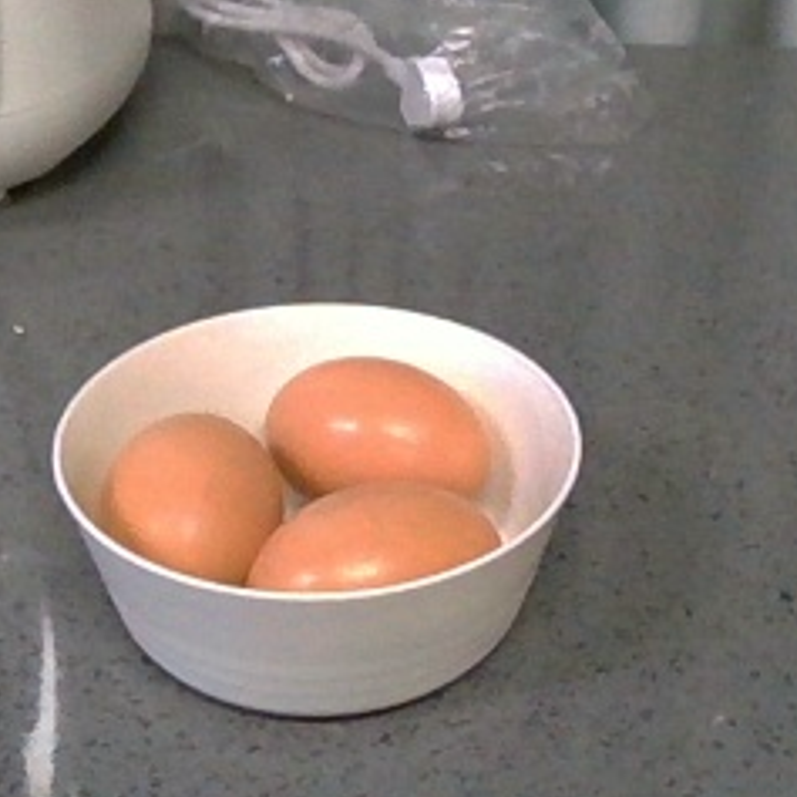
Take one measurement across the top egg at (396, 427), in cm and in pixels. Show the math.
Actual span ≈ 5.3 cm
Edge pixels: (267, 427), (482, 427)
Span in pixels = 482 − 267 = 215 px
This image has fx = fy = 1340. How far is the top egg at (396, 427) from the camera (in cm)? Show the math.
Depth = focal length × actual span / span in pixels = 1340 × 5.3 / 215 = 33.0 cm
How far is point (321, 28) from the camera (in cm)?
63.1
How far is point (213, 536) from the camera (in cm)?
28.8
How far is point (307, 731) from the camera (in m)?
0.29
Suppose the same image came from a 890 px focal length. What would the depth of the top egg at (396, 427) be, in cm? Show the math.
Depth = focal length × actual span / span in pixels = 890 × 5.3 / 215 = 21.9 cm
